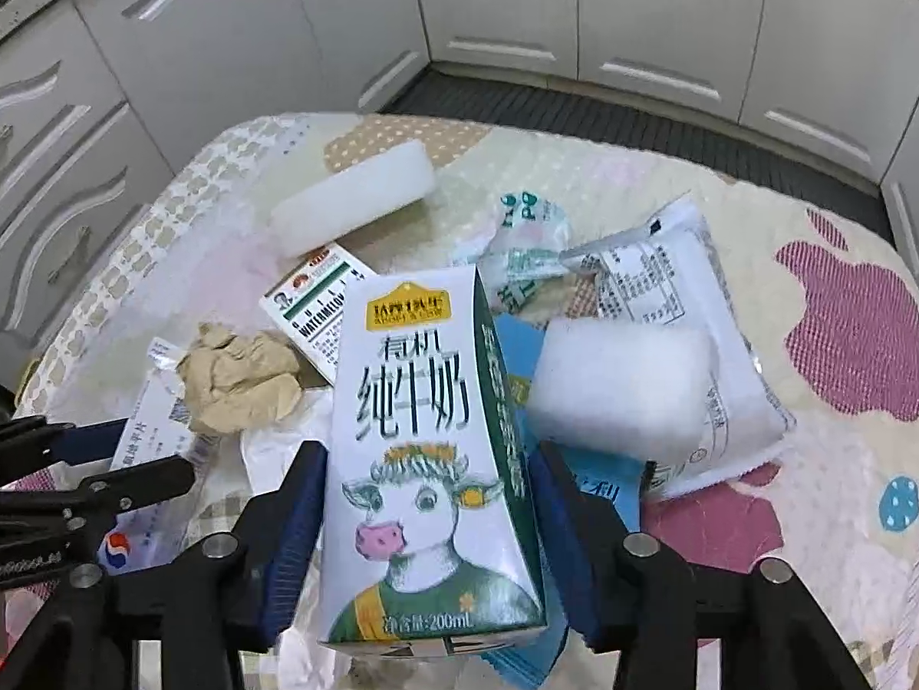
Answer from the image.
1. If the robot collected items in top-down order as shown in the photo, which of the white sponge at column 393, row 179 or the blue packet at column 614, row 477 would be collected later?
the blue packet
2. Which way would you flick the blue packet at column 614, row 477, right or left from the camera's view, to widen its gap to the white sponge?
right
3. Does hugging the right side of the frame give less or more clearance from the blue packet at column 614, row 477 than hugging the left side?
less
